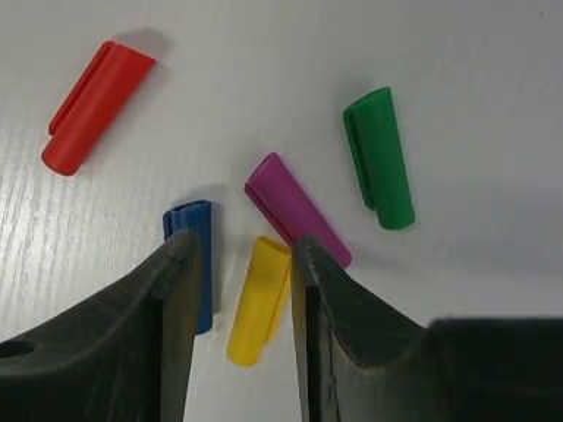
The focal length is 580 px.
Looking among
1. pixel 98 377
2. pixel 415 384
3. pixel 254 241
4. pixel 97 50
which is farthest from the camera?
pixel 254 241

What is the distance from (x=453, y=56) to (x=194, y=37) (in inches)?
2.95

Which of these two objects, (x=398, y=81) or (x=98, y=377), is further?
(x=398, y=81)

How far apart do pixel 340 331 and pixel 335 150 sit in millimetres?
95

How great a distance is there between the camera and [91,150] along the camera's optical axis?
0.164 metres

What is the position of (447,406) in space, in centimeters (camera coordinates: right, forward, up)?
(1.1, 3.9, -1.3)

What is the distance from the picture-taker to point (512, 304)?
195mm

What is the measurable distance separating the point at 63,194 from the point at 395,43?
107 millimetres

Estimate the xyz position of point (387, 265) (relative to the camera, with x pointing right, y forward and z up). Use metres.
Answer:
(0.034, 0.186, -0.017)

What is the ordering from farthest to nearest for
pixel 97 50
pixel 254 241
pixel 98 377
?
1. pixel 254 241
2. pixel 97 50
3. pixel 98 377

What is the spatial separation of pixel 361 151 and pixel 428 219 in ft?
0.109

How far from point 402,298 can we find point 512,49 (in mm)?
84

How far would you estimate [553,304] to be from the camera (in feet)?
0.644

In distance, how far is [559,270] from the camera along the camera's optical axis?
192 millimetres

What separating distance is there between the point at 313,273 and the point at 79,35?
0.095 metres

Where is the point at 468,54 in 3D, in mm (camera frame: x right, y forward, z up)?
(54, 166, 45)

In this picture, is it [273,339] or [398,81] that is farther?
[273,339]

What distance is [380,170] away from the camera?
0.167m

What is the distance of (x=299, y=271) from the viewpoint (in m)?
0.131

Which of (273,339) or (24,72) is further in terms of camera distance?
(273,339)

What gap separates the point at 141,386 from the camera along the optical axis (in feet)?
0.281

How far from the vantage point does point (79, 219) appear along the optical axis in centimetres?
17.2

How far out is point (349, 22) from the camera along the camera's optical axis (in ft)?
0.525
